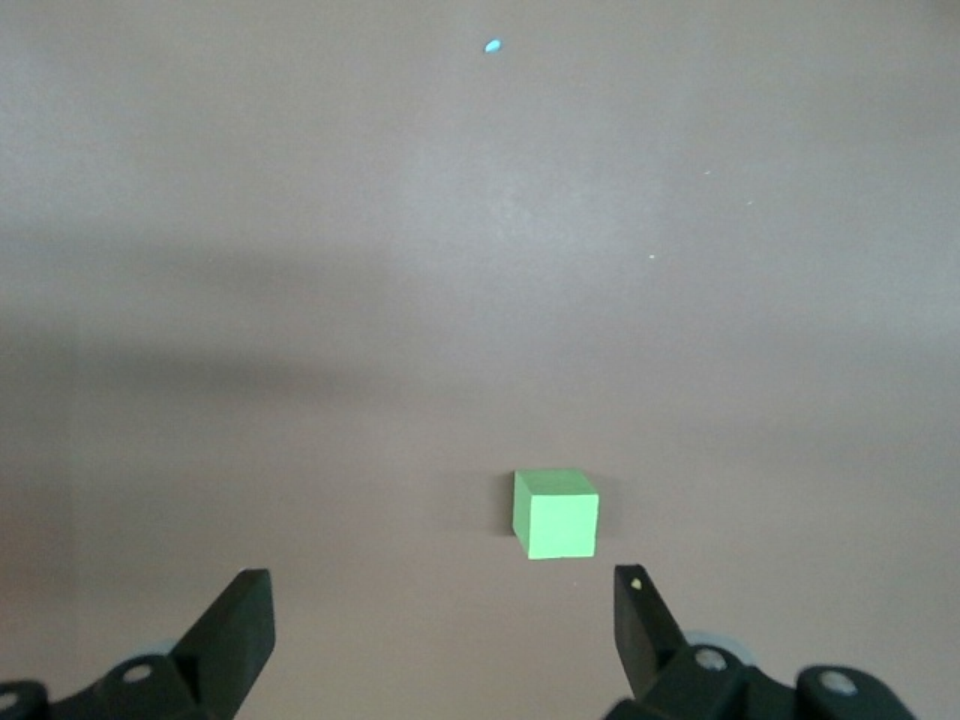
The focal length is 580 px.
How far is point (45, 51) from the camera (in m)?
0.423
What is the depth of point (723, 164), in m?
0.509
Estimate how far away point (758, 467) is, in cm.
57.8
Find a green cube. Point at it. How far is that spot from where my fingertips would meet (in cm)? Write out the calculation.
Where the fingertips would meet: at (445, 573), depth ~ 16.4 cm
Green cube: at (555, 501), depth ~ 49.2 cm
Ahead = object depth - fingertip depth = 49.2 - 16.4 = 32.8 cm
Right of the fingertips ~ 7.2 cm
Down from the fingertips ~ 5.8 cm
Straight-line distance = sqrt(ahead**2 + right**2 + down**2) = sqrt(32.8**2 + 7.2**2 + 5.8**2) = 34.1 cm
